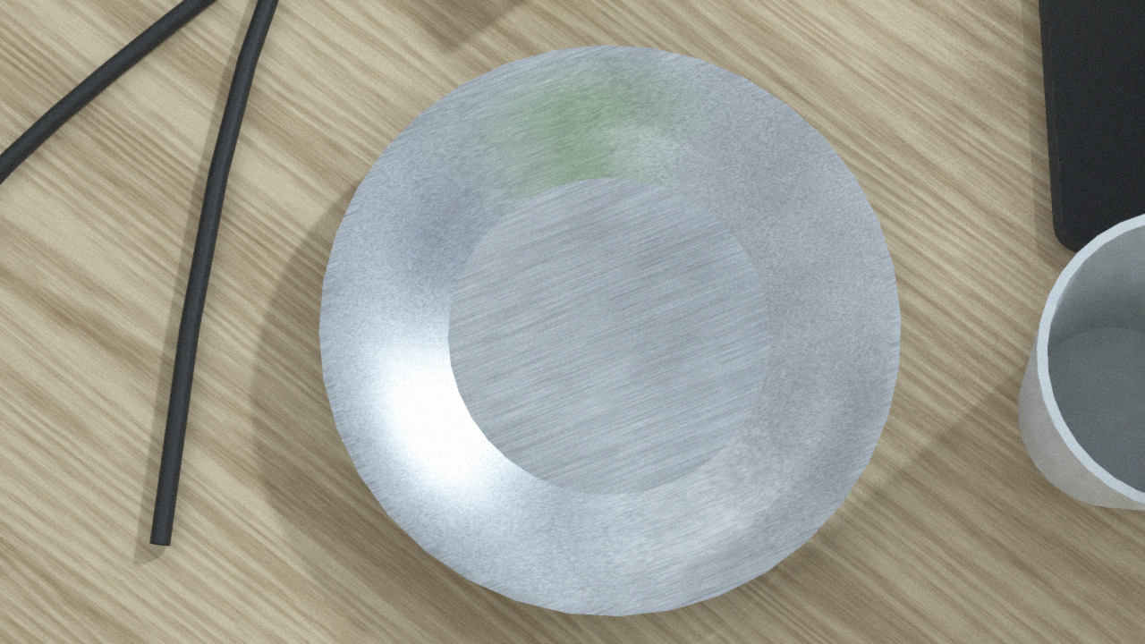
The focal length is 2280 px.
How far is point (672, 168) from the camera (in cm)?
75.8
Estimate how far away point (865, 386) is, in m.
0.731
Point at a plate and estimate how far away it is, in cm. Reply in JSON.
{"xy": [610, 330], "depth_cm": 75.0}
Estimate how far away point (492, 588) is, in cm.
71.6
